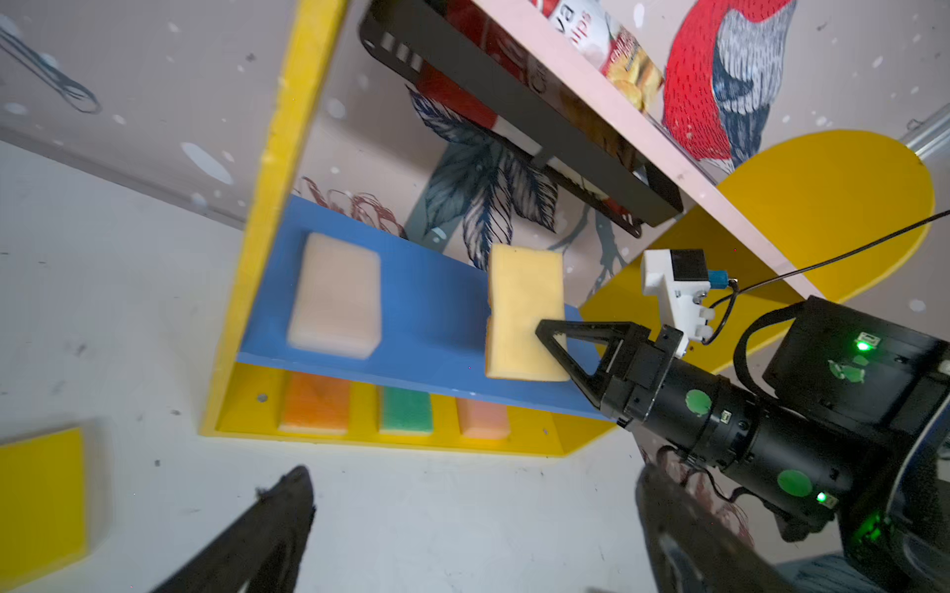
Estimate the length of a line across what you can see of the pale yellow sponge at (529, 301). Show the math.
Physical size ~ 11.8 cm
Edges: (527, 380), (531, 249)
Size in pixels = sqrt((531 - 527)**2 + (380 - 249)**2) = 131 px
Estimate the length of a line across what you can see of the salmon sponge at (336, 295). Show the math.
Physical size ~ 7.2 cm
Edges: (297, 288), (381, 305)
Size in pixels = sqrt((381 - 297)**2 + (305 - 288)**2) = 86 px
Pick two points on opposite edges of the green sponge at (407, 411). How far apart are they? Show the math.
Physical size ~ 6.8 cm
Edges: (379, 411), (432, 411)
Size in pixels = 432 - 379 = 53 px
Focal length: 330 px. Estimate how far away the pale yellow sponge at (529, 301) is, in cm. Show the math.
Depth = focal length * physical size / size in pixels = 330 * 11.8 / 131 = 29.7 cm
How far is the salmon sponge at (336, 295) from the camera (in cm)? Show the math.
Depth = focal length * physical size / size in pixels = 330 * 7.2 / 86 = 27.6 cm
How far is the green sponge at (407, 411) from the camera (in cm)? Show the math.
Depth = focal length * physical size / size in pixels = 330 * 6.8 / 53 = 42.3 cm
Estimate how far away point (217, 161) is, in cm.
46.7
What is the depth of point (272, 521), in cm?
7.6
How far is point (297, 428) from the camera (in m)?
0.348
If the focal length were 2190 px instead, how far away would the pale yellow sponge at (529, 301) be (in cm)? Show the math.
Depth = focal length * physical size / size in pixels = 2190 * 11.8 / 131 = 197.3 cm
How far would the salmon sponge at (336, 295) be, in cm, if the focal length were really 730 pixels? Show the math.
Depth = focal length * physical size / size in pixels = 730 * 7.2 / 86 = 61.1 cm
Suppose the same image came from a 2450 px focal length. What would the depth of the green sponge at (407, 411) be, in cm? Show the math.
Depth = focal length * physical size / size in pixels = 2450 * 6.8 / 53 = 314.3 cm
